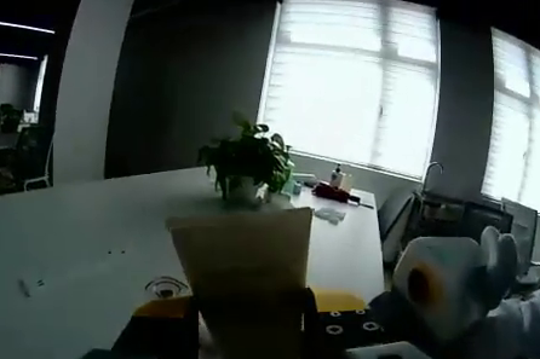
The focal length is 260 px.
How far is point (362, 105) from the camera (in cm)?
223.5
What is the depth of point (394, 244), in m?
2.033
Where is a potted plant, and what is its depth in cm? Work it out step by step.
Position in the image: (248, 161)
Edge pixels: (224, 137), (276, 192)
Apparent span = sqrt((276 - 224)^2 + (192 - 137)^2) = 76 px
Real span: about 32.3 cm
Depth = focal length * real span / apparent span = 260 * 32.3 / 76 = 110.5 cm
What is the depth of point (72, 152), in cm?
233.3
